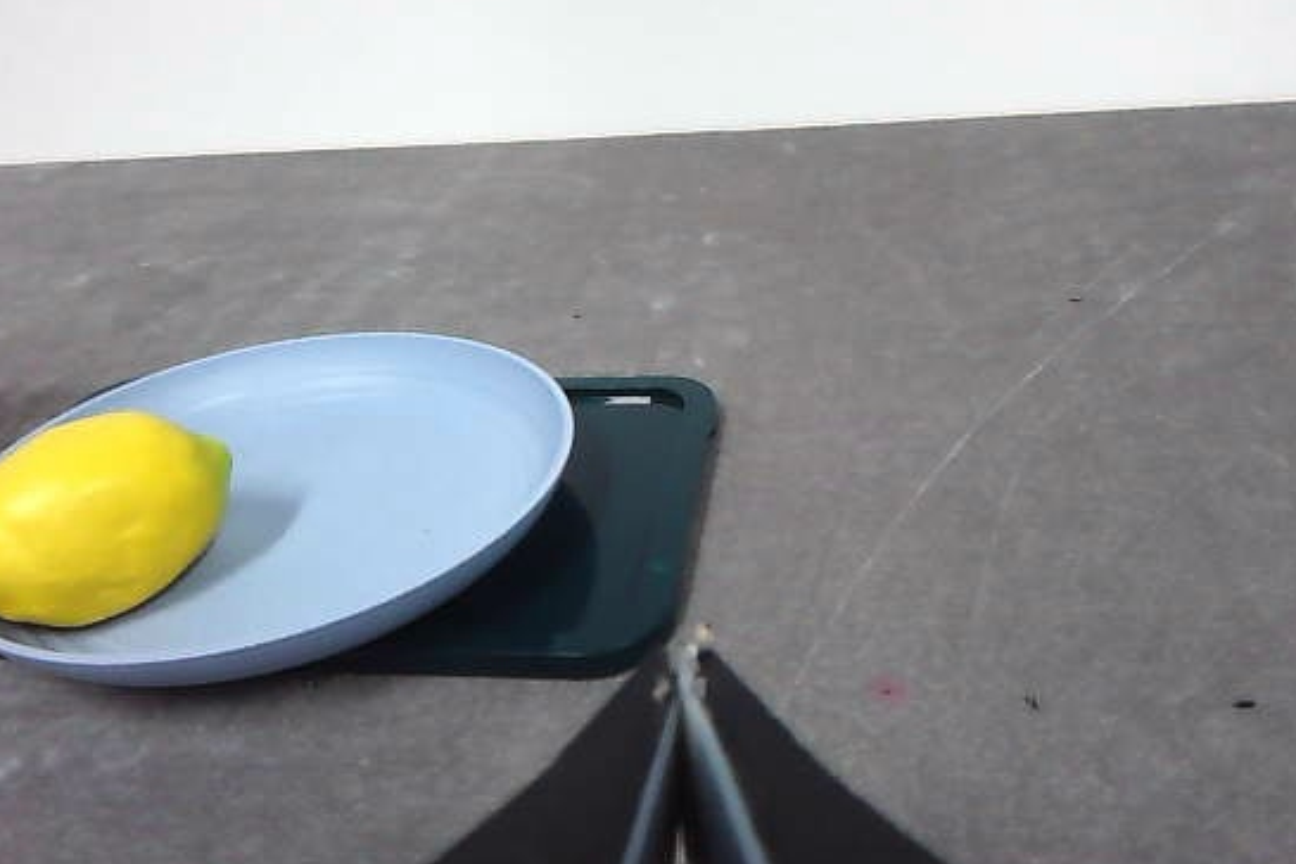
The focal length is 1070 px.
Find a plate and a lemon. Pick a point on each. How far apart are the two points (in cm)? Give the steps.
Plate: at (414, 461), depth ≈ 38.9 cm
Lemon: at (86, 516), depth ≈ 30.1 cm
Gap across the image ≈ 7.1 cm
Depth gap = 38.9 - 30.1 = 8.8 cm
Straight-line distance = sqrt(gap across the image^2 + depth gap^2) = sqrt(7.1^2 + 8.8^2) = 11.3 cm
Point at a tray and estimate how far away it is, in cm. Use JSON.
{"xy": [615, 547], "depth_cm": 34.4}
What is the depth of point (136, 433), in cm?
31.9
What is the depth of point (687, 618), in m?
0.320
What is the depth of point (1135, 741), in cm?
26.7
